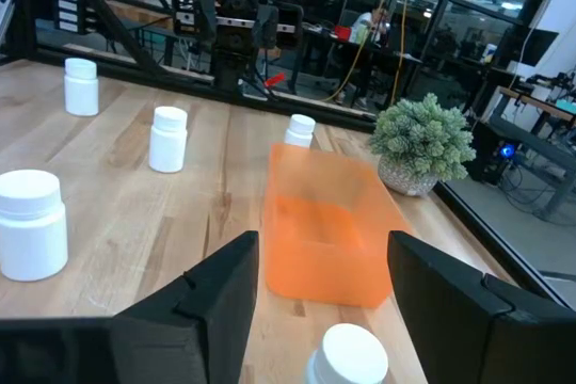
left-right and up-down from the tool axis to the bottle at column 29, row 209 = left 7.4 inches, then down 1.4 inches
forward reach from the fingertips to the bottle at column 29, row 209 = 4.3 inches
